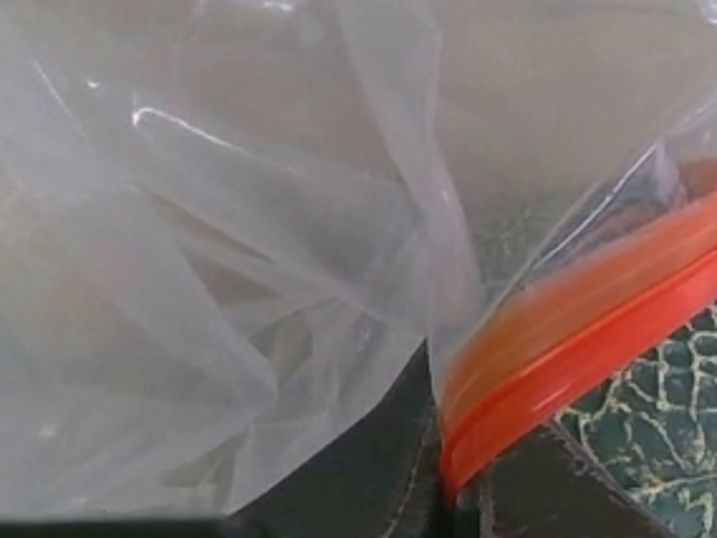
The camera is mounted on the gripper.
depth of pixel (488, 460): 0.096 meters.
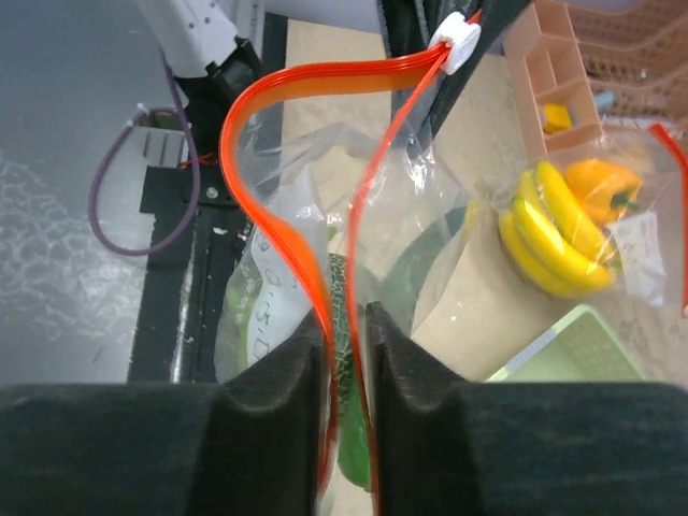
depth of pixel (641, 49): 0.686 meters.
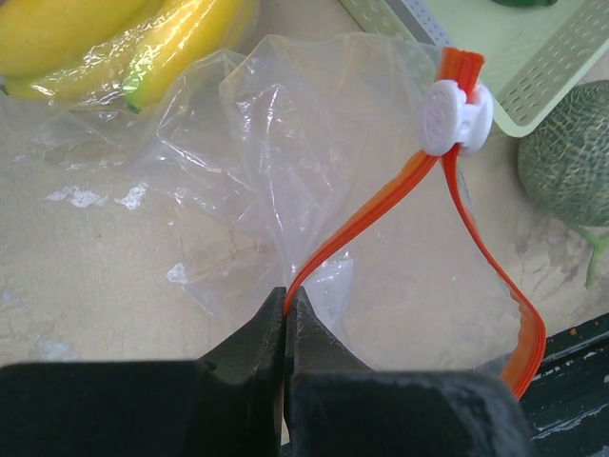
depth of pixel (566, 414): 0.394 meters.
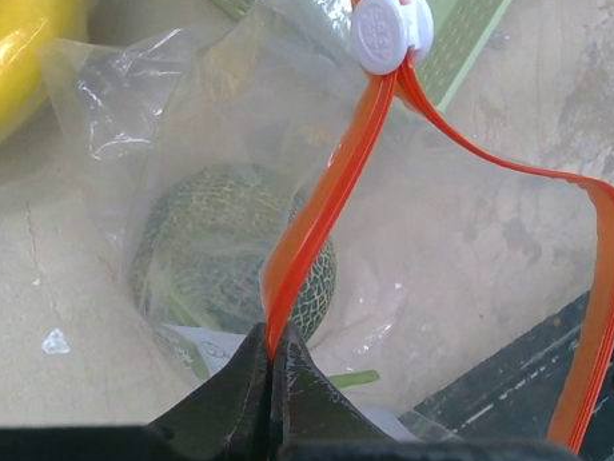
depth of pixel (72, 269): 0.341 meters.
